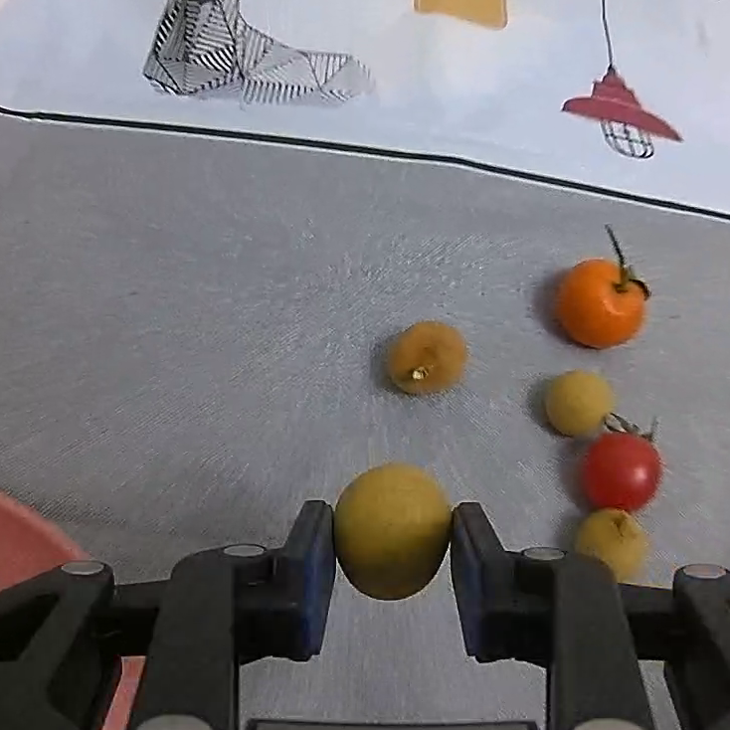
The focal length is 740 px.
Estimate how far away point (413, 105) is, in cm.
38.3
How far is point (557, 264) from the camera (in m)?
0.340
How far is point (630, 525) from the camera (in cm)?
25.0
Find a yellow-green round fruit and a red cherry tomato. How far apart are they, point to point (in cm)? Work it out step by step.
Yellow-green round fruit: at (392, 529), depth ≈ 13.1 cm
Red cherry tomato: at (621, 469), depth ≈ 26.2 cm
Difference across the image ≈ 8.4 cm
Depth difference = 26.2 - 13.1 = 13.1 cm
Distance = √(difference across the image² + depth difference²) = √(8.4² + 13.1²) = 15.6 cm
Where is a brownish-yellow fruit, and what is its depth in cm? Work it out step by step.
Position in the image: (427, 355)
Edge pixels: (384, 358), (467, 358)
Apparent size = 467 - 384 = 83 px
True size ≈ 3.2 cm
Distance = focal length × true size / apparent size = 740 × 3.2 / 83 = 28.5 cm
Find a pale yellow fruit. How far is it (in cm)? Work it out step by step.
Position in the image: (578, 403)
Edge pixels: (543, 397), (612, 411)
Apparent size = √((612 - 543)² + (411 - 397)²) = 70 px
True size ≈ 2.8 cm
Distance = focal length × true size / apparent size = 740 × 2.8 / 70 = 29.6 cm
